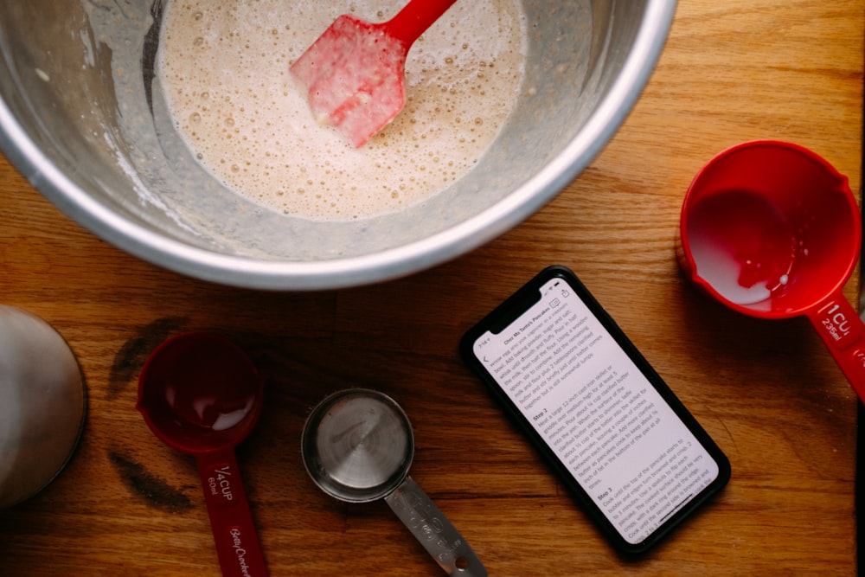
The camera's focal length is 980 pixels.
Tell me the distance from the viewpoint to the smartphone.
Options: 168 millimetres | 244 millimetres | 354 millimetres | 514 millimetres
514 millimetres
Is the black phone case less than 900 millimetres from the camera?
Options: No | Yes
Yes
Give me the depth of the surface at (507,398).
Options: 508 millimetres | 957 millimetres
508 millimetres
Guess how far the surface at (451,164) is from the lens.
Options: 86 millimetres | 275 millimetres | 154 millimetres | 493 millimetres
493 millimetres
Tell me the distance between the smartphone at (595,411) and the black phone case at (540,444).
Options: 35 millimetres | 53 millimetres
35 millimetres
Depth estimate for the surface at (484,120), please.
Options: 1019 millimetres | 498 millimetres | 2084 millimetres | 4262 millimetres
498 millimetres
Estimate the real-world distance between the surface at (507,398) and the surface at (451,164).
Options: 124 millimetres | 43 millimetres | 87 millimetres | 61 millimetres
124 millimetres
